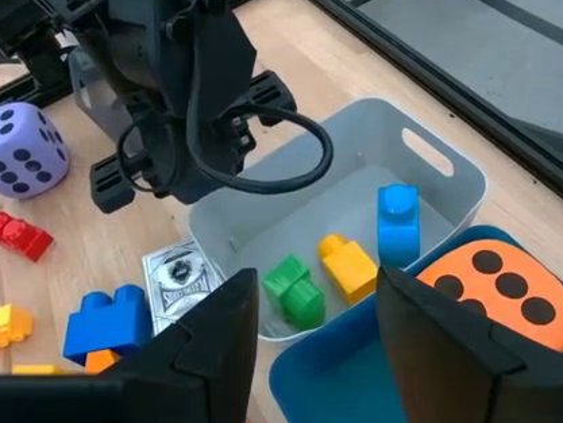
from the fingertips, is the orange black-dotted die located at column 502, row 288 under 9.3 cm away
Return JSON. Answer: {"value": false}
